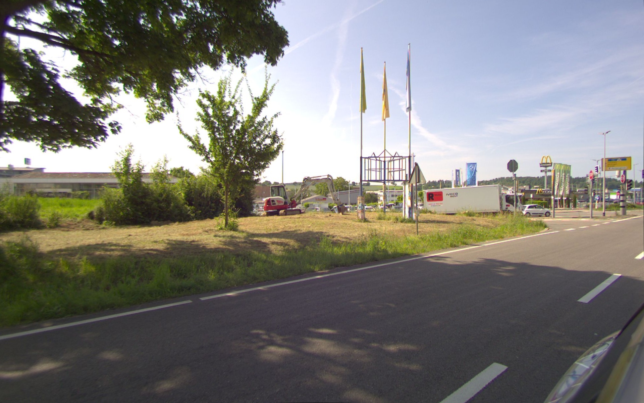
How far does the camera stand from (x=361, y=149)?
74.6 feet

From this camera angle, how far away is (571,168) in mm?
71304

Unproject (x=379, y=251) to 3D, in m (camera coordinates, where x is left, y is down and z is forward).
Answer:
(-1.74, 1.46, 9.38)

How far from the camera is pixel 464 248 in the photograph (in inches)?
414

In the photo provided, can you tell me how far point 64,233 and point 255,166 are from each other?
30.3ft

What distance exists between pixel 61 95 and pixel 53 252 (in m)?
4.05

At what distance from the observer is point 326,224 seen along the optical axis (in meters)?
16.3

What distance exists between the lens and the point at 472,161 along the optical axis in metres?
54.1

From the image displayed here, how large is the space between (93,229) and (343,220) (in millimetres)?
13060

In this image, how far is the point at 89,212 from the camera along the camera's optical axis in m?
19.4

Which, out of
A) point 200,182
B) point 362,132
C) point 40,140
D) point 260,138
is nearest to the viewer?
point 40,140

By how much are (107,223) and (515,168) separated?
28.0 meters

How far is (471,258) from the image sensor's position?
873 cm

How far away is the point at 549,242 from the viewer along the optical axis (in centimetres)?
1190

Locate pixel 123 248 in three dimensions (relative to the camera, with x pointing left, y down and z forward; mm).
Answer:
(5138, 1285, 8835)

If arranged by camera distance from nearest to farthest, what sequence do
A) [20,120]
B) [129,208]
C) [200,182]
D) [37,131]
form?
[20,120]
[37,131]
[129,208]
[200,182]

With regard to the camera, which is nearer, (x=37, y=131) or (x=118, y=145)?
(x=37, y=131)

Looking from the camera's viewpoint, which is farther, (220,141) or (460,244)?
(220,141)

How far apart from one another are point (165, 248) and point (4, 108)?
15.0 ft

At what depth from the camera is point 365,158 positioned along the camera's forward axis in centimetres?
2320

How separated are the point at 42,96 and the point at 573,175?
8794cm

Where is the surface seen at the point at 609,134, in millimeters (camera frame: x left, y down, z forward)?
(-31107, -6441, 35494)
